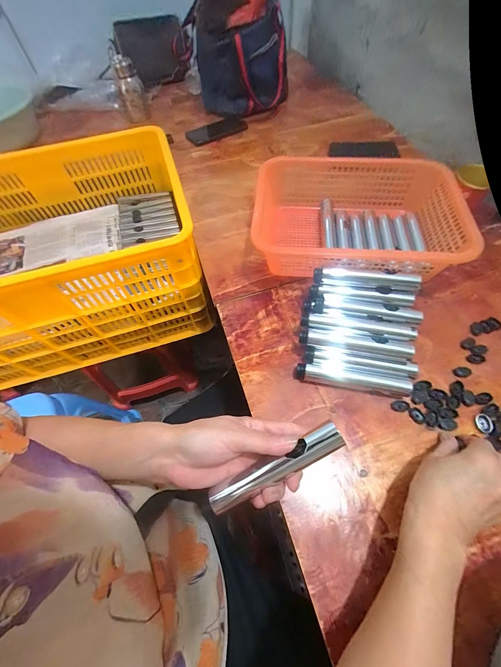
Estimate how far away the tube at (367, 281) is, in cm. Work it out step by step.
Edge pixels: (313, 275), (421, 284)
Real size ≈ 16.3 cm
Size in pixels = √((421 − 313)² + (284 − 275)²) = 108 px
Focal length ≈ 270 px
Distance = focal length × real size / size in pixels = 270 × 16.3 / 108 = 40.8 cm
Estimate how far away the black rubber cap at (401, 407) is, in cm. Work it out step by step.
Edge pixels: (390, 406), (410, 406)
Real size ≈ 2.7 cm
Size in pixels = 410 − 390 = 20 px
Distance = focal length × real size / size in pixels = 270 × 2.7 / 20 = 36.5 cm
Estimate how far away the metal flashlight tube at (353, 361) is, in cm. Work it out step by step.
Edge pixels: (304, 352), (418, 372)
Real size ≈ 16.4 cm
Size in pixels = √((418 − 304)² + (372 − 352)²) = 116 px
Distance = focal length × real size / size in pixels = 270 × 16.4 / 116 = 38.2 cm
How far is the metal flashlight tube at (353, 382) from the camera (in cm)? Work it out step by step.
Edge pixels: (295, 369), (413, 389)
Real size ≈ 16.5 cm
Size in pixels = √((413 − 295)² + (389 − 369)²) = 120 px
Distance = focal length × real size / size in pixels = 270 × 16.5 / 120 = 37.1 cm
